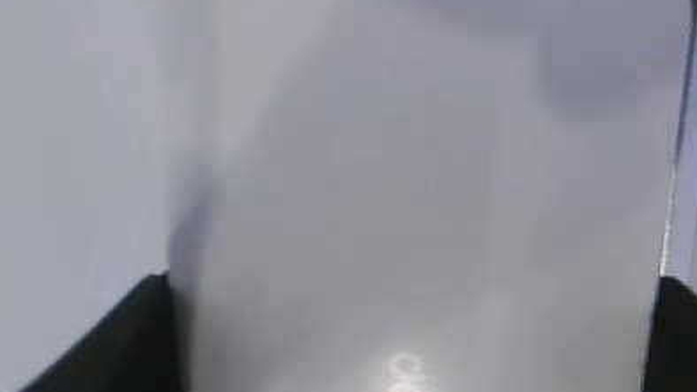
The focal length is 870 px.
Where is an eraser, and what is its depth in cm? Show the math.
Position in the image: (421, 159)
Endpoints: (170, 238), (660, 238)
Apparent size = 660 − 170 = 490 px
Actual size ≈ 6.0 cm
Depth = focal length × actual size ÷ apparent size = 870 × 6.0 ÷ 490 = 10.7 cm
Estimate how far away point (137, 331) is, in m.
0.098
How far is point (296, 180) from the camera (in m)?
0.104
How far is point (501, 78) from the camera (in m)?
0.099
